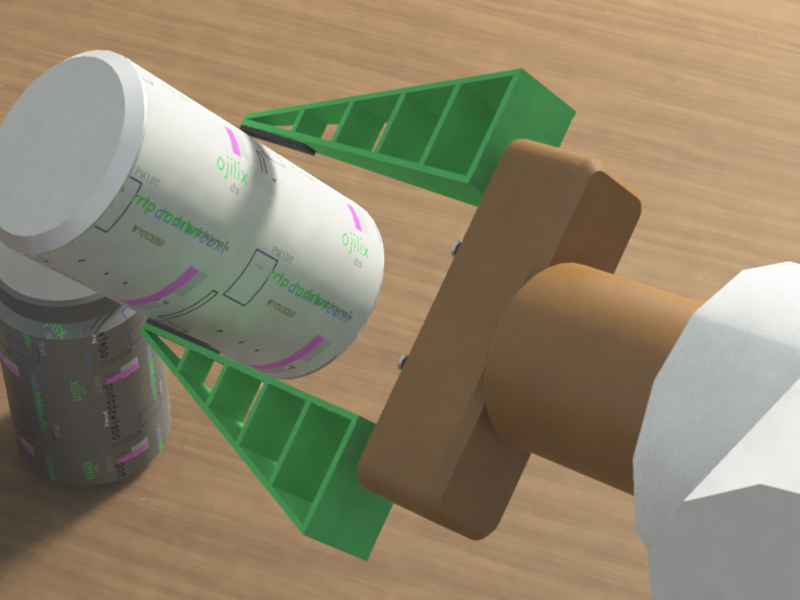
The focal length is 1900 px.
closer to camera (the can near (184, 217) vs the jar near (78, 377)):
the can
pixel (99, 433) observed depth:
35.4 inches
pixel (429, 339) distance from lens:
19.9 inches
